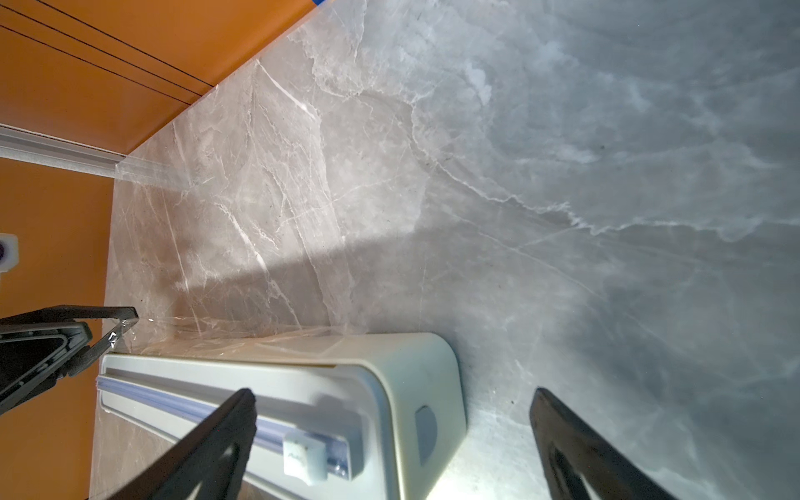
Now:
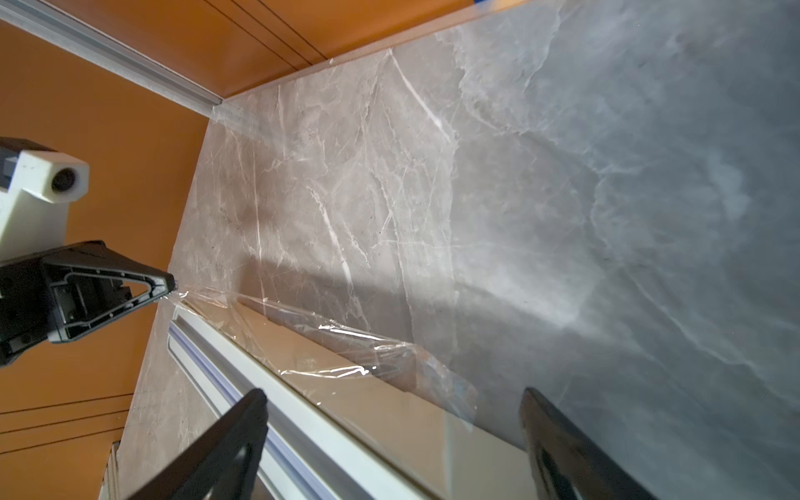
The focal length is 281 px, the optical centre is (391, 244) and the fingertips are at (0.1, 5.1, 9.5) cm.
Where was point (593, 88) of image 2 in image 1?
[395, 43]
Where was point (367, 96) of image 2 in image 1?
[248, 105]
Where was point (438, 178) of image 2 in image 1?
[313, 151]
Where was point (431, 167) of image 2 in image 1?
[305, 145]
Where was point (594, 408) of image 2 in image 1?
[444, 276]
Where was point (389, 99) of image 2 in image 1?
[264, 101]
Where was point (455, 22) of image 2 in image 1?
[301, 23]
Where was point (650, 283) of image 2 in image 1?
[454, 168]
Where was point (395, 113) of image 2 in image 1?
[271, 111]
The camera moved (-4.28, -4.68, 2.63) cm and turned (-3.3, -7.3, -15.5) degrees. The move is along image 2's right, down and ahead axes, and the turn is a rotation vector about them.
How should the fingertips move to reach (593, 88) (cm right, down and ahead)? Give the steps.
Match in image 1: (395, 43)
Lens distortion: small
With the camera's turn undone = (395, 43) rotated by (3.3, 7.3, 15.5) degrees = (492, 27)
Shift in x = 492 - 593 = -101 px
Pixels from centre = 492 - 391 = 101 px
Depth = (focal length * move right - pixels from centre * move ahead) / shift = (281 * (-4.28) - 101 * 2.63) / (-101) = (-1202.68 - 265.63) / (-101) = -1468.31 / (-101) = 14.5 cm
Right of the camera ~ 10.5 cm
Down from the camera ~ -7.5 cm
Offset = (right, down, depth) - fingertips = (10.5, -7.5, 14.5) - (0.1, 5.1, 9.5) = (10.4, -12.6, 5.0) cm
Between the fingers? no
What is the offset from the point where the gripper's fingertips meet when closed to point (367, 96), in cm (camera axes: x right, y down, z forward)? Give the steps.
Match in image 1: (248, 105)
Lens distortion: small, but non-square pixels can throw off triangulation
Estimated depth ~ 25.1 cm
Right of the camera ~ -2.1 cm
Down from the camera ~ -12.3 cm
Offset = (right, down, depth) - fingertips = (-2.1, -12.3, 25.1) - (0.1, 5.1, 9.5) = (-2.2, -17.4, 15.6) cm
Between the fingers? no
